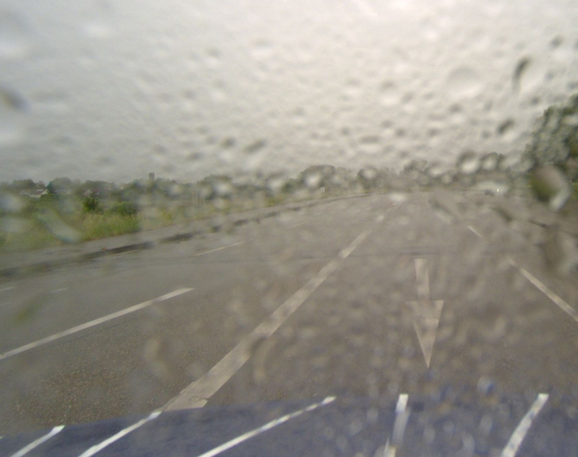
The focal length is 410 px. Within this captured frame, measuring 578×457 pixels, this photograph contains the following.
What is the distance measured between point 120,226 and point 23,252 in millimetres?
3977

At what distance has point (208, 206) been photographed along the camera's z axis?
28.2 meters

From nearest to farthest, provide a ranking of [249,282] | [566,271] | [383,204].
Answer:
[566,271] → [249,282] → [383,204]

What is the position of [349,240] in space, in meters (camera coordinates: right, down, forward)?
(1.90, 0.37, 12.38)

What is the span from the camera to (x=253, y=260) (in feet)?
34.0

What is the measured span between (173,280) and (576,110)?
3503 cm

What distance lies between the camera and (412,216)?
62.1 ft

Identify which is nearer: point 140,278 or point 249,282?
point 249,282

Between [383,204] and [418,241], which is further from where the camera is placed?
[383,204]

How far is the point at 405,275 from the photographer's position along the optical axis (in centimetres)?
731

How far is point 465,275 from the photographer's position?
6879mm

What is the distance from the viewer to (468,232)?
11971mm

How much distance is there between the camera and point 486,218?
52.5 ft

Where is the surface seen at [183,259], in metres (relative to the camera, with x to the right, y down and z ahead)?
(-2.43, 0.73, 11.73)

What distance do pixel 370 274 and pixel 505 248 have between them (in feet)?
12.7

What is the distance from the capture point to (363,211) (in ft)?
80.4

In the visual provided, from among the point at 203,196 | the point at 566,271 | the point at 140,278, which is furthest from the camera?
the point at 203,196

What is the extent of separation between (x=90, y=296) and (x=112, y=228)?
9.53 meters

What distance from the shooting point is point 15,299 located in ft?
29.5

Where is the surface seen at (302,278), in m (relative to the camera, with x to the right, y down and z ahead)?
(0.34, 0.90, 7.88)

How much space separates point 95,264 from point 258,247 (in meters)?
4.07

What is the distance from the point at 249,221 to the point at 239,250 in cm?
941

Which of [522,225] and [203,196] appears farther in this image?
[203,196]
